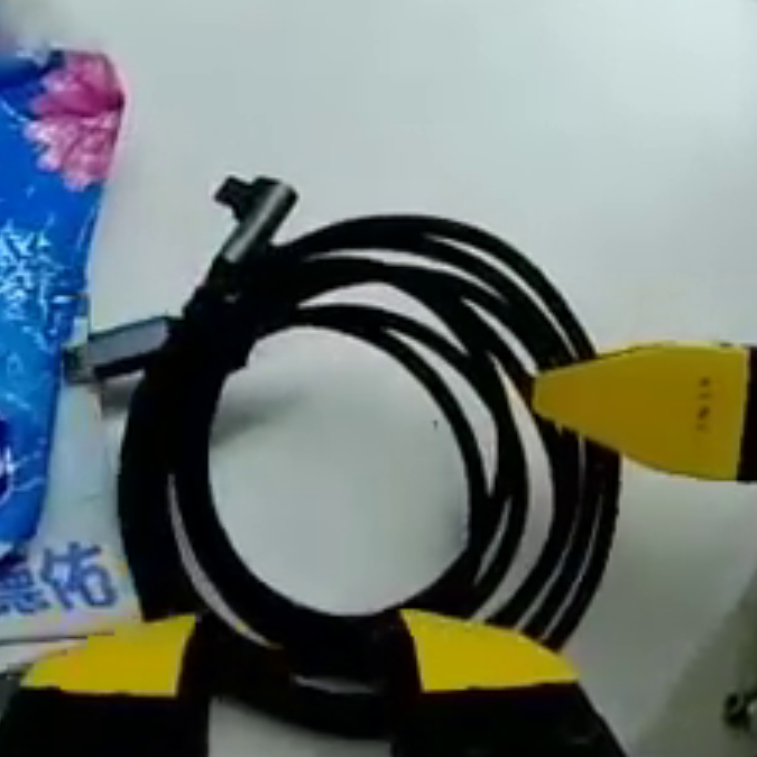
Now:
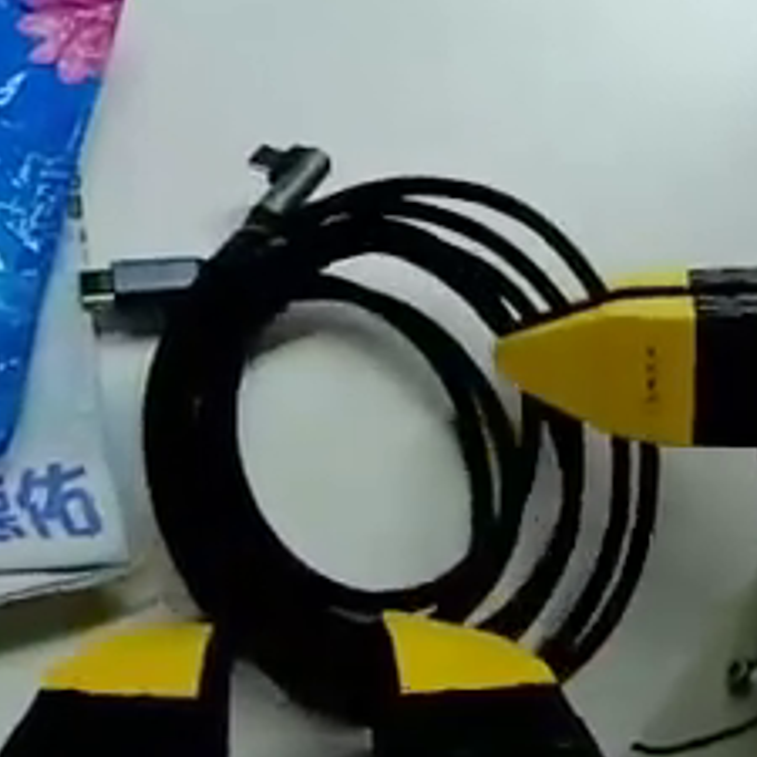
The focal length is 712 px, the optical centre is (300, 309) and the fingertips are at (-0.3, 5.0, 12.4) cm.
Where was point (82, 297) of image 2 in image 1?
[77, 377]
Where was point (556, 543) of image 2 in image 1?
[526, 582]
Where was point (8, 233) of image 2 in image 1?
[26, 338]
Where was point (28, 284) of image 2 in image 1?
[45, 384]
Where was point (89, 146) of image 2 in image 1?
[94, 251]
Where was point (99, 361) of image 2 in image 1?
[104, 442]
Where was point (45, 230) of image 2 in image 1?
[59, 335]
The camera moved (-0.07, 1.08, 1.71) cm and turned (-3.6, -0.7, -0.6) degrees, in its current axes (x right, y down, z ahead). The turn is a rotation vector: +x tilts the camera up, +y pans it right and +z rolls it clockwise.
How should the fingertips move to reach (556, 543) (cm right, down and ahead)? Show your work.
In image 1: (526, 582)
Lens distortion: large, but it mostly cancels out here
With the camera's turn undone = (526, 582) rotated by (3.6, 0.7, 0.6) degrees = (528, 535)
Parallax in x = 528 − 556 = -28 px
Pixels from centre = 528 − 300 = 228 px
Depth = (focal length × move right − pixels from centre × move ahead) / parallax = (712 × (-0.07) − 228 × 1.71) / (-28) = (-49.84 − 389.88) / (-28) = -439.72 / (-28) = 15.7 cm
Right of the camera ≈ 6.2 cm
Down from the camera ≈ 5.6 cm
Offset = (right, down, depth) − fingertips = (6.2, 5.6, 15.7) − (-0.3, 5.0, 12.4) = (6.5, 0.6, 3.3) cm
Would the fingertips close on that exact spot? no
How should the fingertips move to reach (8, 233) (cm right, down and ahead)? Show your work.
In image 1: (26, 338)
Lens distortion: too large to triangulate
Depth ≈ 13.1 cm
Right of the camera ≈ -5.7 cm
Down from the camera ≈ -1.5 cm
Offset = (right, down, depth) − fingertips = (-5.7, -1.5, 13.1) − (-0.3, 5.0, 12.4) = (-5.4, -6.5, 0.7) cm
Would the fingertips close on that exact spot? no
